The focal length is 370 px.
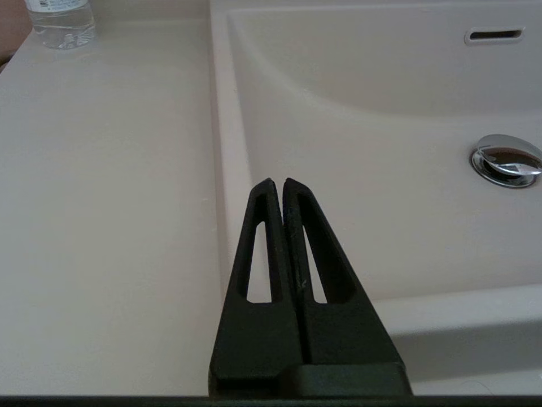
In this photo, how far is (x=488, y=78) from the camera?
16.54 inches

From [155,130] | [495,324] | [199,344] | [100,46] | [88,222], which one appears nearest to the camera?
[495,324]

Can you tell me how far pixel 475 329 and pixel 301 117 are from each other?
297mm

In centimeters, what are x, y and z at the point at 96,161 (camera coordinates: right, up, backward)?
(-14.2, 3.4, -28.9)

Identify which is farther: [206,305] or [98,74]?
[98,74]

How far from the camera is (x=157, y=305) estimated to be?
208 millimetres

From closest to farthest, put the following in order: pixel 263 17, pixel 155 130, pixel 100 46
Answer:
pixel 155 130 < pixel 263 17 < pixel 100 46

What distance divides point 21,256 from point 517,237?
0.385 meters

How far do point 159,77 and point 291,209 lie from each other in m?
0.324

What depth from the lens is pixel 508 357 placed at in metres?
0.182

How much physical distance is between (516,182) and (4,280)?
439 millimetres

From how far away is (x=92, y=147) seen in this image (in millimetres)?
300

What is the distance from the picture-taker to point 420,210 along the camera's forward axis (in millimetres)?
339

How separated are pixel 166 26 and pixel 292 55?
0.186 metres

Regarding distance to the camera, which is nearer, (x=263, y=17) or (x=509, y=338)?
(x=509, y=338)

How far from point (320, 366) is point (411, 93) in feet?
1.367

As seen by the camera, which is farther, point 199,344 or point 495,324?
point 199,344

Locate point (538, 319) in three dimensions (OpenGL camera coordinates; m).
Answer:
(0.108, -0.047, -0.153)

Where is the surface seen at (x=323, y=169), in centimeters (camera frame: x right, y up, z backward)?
(5.0, 3.3, -36.2)

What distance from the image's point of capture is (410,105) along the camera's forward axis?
430 millimetres

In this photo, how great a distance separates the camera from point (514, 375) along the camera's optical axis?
0.652 feet

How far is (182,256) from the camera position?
232 mm

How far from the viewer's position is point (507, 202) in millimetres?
352
